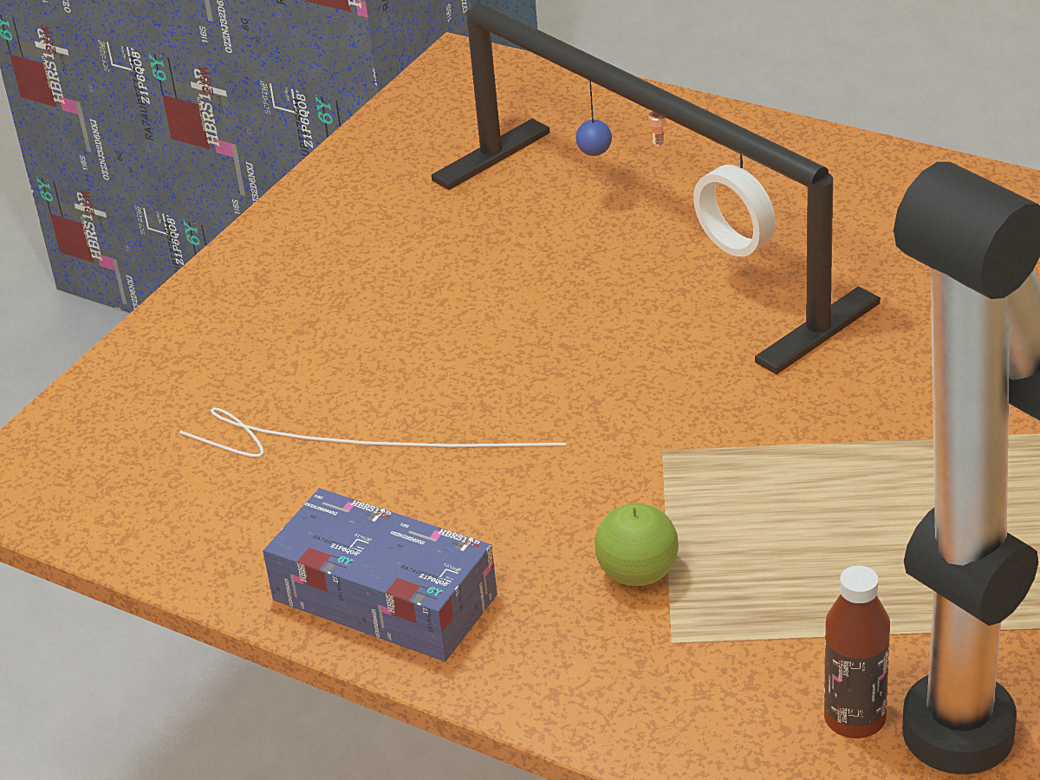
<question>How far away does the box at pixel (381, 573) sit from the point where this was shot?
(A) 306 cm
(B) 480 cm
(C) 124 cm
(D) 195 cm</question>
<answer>(D) 195 cm</answer>
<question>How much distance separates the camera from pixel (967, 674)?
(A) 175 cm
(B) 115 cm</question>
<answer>(A) 175 cm</answer>
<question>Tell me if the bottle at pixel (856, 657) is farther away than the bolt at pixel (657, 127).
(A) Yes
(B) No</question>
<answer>(B) No</answer>
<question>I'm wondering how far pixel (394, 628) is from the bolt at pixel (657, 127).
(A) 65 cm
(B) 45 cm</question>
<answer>(A) 65 cm</answer>
